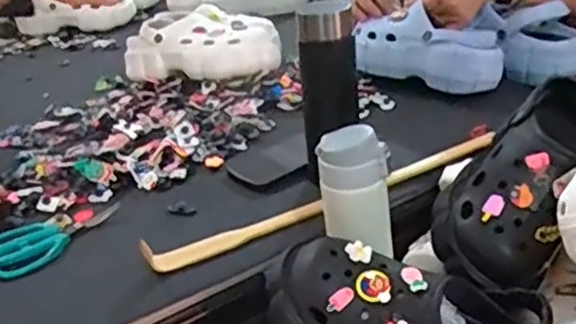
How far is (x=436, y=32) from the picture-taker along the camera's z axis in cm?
98.6

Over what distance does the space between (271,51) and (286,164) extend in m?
0.303

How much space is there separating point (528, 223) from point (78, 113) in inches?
29.34

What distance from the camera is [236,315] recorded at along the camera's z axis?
0.681 meters

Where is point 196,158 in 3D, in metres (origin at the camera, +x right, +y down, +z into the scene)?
(-0.121, -0.005, 0.885)

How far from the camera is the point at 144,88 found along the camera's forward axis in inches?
44.28

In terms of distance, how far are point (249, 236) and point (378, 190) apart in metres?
0.148

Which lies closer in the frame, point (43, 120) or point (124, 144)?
point (124, 144)

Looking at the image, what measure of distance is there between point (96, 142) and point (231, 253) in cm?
35.9

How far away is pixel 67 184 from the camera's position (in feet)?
2.748

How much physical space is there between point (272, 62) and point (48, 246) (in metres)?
0.506

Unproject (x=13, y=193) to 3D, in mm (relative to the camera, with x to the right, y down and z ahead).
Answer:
(-343, 40, 830)

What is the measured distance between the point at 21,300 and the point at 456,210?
0.429 metres

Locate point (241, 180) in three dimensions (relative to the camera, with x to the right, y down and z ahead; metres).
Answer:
(-0.058, 0.023, 0.840)

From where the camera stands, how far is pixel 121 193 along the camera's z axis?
2.717ft

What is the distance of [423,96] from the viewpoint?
104.9 centimetres

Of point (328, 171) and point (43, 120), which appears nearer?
point (328, 171)

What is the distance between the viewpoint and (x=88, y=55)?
137.4 cm

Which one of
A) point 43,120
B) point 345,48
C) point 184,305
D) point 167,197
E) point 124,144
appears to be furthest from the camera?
point 43,120

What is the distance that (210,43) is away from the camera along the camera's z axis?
1.082 meters

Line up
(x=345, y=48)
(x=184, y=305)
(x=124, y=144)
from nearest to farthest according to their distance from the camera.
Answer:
(x=184, y=305), (x=345, y=48), (x=124, y=144)

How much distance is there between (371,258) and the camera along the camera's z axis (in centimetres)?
59.8

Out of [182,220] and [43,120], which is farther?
[43,120]
